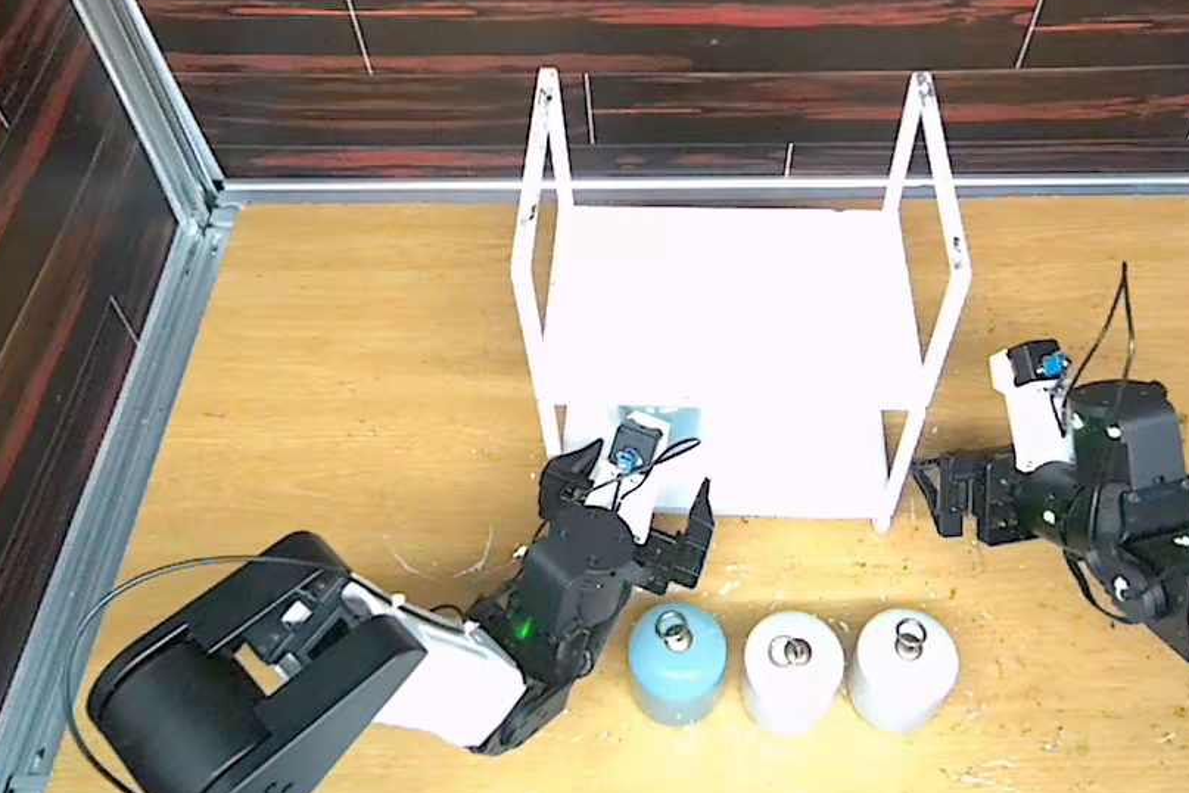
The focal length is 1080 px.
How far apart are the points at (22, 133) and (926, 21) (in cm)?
84.3
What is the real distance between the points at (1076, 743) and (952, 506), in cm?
23.0
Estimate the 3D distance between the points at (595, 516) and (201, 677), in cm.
29.3
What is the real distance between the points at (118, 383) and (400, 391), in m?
0.298
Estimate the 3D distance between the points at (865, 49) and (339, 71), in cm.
54.7
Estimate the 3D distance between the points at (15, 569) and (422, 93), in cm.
58.7
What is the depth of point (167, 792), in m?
0.458
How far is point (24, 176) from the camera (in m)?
0.938
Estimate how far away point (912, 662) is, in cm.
80.9
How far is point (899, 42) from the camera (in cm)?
109.8
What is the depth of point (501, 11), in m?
1.070
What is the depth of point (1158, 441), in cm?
66.9
